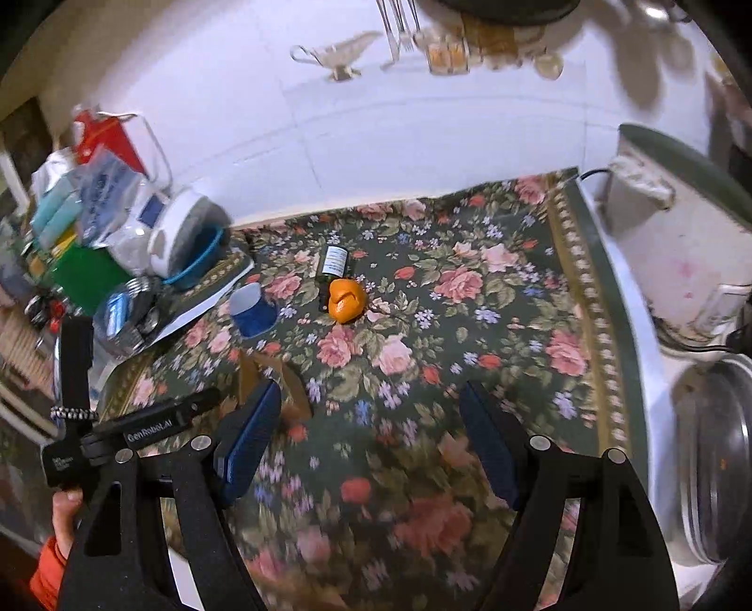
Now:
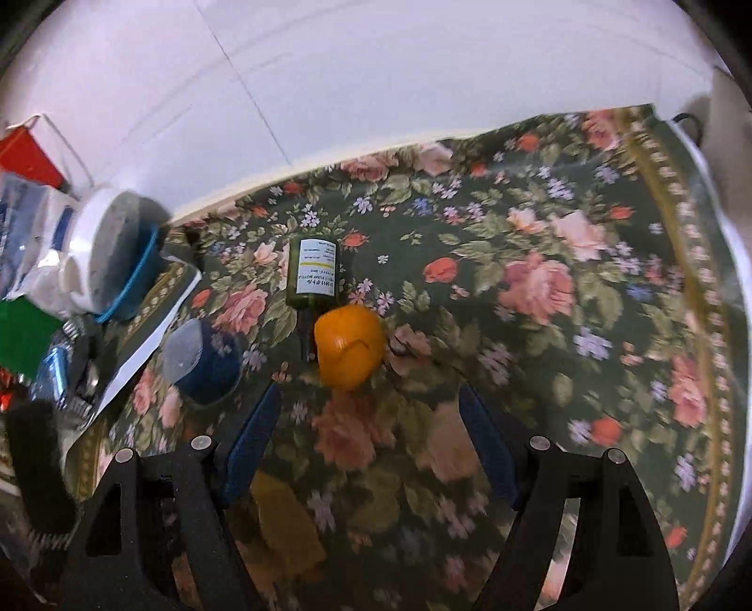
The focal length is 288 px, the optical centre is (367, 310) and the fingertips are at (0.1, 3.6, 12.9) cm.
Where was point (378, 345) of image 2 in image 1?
[360, 299]
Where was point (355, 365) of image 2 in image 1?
[347, 307]
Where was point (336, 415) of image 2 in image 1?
[332, 339]
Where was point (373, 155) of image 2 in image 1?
[378, 204]
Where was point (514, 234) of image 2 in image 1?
[454, 256]
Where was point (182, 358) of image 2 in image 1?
[244, 301]
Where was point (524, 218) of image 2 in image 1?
[463, 248]
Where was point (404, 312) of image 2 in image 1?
[379, 292]
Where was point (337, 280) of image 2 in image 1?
[345, 273]
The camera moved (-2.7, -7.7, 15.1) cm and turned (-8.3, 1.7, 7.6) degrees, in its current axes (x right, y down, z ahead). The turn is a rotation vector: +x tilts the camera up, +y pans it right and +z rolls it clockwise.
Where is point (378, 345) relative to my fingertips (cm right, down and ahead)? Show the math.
In image 1: (360, 299)
Lens distortion: small
Without the rotation = (360, 299) rotated by (8.3, -1.7, -7.6) degrees = (347, 258)
Disparity in y = 258 - 345 = -87 px
Pixels from centre = 258 - 310 = -52 px
Depth = (focal length × move down - pixels from centre × move ahead) / disparity = (288 × (-7.7) - (-52) × 15.1) / (-87) = (-2217.6 - (-785.2)) / (-87) = -1432.4 / (-87) = 16.5 cm
Right of the camera = (x - centre x) × depth / focal length = (378 - 367) × 16.5 / 288 = 0.6 cm
Down from the camera = (y - centre y) × depth / focal length = (345 - 310) × 16.5 / 288 = 2.0 cm
Offset = (right, down, depth) - fingertips = (0.6, 2.0, 16.5) - (0.1, 3.6, 12.9) = (0.5, -1.6, 3.6) cm
Between the fingers? no
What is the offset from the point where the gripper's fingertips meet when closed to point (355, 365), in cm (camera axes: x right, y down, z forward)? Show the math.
In image 1: (347, 307)
Lens distortion: small
Without the rotation = (347, 307) rotated by (8.3, -1.7, -7.6) degrees = (335, 268)
Disparity in y = 268 - 365 = -97 px
Pixels from centre = 268 - 310 = -42 px
Depth = (focal length × move down - pixels from centre × move ahead) / disparity = (288 × (-7.7) - (-42) × 15.1) / (-97) = (-2217.6 - (-634.2)) / (-97) = -1583.4 / (-97) = 16.3 cm
Right of the camera = (x - centre x) × depth / focal length = (355 - 367) × 16.3 / 288 = -0.7 cm
Down from the camera = (y - centre y) × depth / focal length = (365 - 310) × 16.3 / 288 = 3.1 cm
Offset = (right, down, depth) - fingertips = (-0.7, 3.1, 16.3) - (0.1, 3.6, 12.9) = (-0.8, -0.5, 3.4) cm
Between the fingers? no
